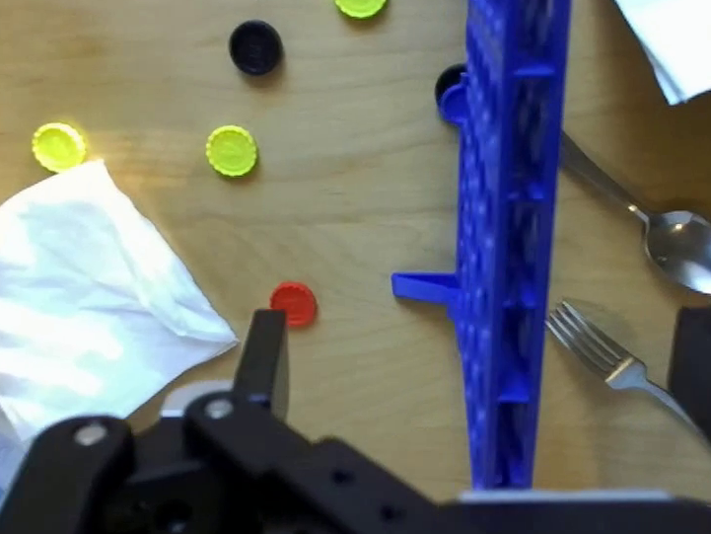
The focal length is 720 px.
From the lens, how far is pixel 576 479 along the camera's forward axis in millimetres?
560

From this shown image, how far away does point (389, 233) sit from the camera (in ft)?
1.62

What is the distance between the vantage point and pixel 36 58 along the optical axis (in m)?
0.47

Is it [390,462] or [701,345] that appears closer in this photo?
[701,345]

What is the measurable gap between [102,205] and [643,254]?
1.201 feet

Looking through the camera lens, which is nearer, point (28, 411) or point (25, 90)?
point (25, 90)

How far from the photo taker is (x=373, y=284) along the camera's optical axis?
1.675 ft

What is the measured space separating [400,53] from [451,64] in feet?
0.10

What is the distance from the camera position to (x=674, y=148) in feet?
1.50

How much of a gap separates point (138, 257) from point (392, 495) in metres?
0.45

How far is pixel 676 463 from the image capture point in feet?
1.79

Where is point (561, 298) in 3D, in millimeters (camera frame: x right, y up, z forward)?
(143, -22, 504)

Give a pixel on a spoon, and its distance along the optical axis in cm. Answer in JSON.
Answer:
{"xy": [689, 251], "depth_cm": 46.5}

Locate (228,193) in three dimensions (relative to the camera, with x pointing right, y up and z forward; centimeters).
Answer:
(-8.7, 5.0, 49.3)

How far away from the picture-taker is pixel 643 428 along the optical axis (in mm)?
537

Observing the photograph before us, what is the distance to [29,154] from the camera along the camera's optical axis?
0.49 m

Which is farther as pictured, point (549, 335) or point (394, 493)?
point (549, 335)

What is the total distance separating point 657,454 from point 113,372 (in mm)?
404
